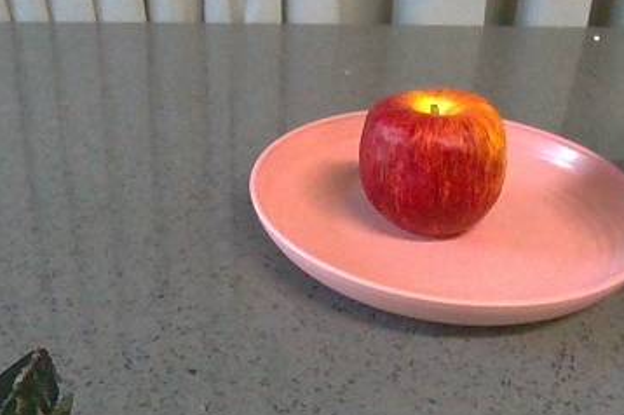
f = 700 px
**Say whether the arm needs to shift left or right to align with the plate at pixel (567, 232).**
right

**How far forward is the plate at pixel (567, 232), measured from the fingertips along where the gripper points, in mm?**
219

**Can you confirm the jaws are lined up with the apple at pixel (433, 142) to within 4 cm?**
no

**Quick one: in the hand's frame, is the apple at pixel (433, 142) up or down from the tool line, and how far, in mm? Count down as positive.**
58

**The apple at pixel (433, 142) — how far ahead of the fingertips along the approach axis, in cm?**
21

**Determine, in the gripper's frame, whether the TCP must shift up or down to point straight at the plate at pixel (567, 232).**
down

